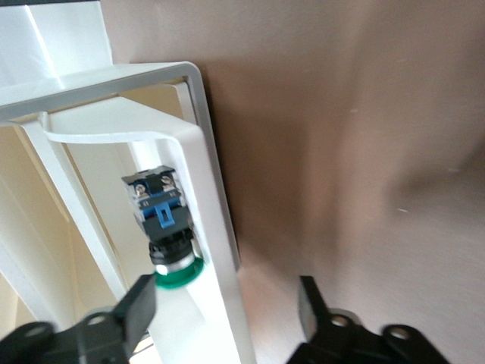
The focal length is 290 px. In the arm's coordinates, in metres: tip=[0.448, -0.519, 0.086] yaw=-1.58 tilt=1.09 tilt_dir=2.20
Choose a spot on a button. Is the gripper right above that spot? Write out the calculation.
Button: at (165, 224)
Spot straight below the gripper: (339, 229)
Offset right in the picture ≈ -0.055 m
Offset up in the picture ≈ 0.018 m
Picture right, in the arm's axes = (cos(yaw), sin(yaw)) = (cos(-1.58), sin(-1.58)) = (-0.009, -1.000)
Picture up, in the arm's axes = (-sin(yaw), cos(yaw)) = (1.000, -0.009)
Move = offset right × picture right + offset up × picture up = -0.055 × (-0.009, -1.000) + 0.018 × (1.000, -0.009) = (0.018, 0.055) m
New position = tip + move = (0.448, -0.519) + (0.018, 0.055) = (0.466, -0.464) m
Length of the move = √(0.018² + 0.055²) = 0.058 m
Lined up (within 0.02 m)? 0.058 ≥ 0.02, so no
